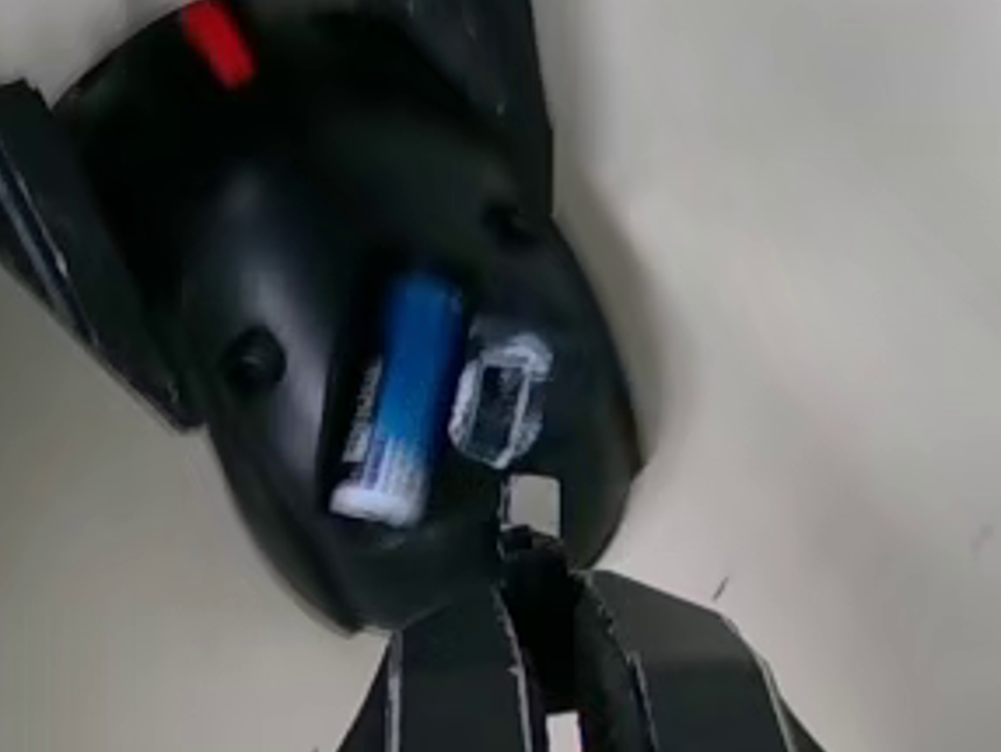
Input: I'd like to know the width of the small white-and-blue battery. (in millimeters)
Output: 11mm.
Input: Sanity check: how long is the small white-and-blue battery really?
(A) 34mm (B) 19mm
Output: (A) 34mm
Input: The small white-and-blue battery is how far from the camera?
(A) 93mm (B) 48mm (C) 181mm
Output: (C) 181mm
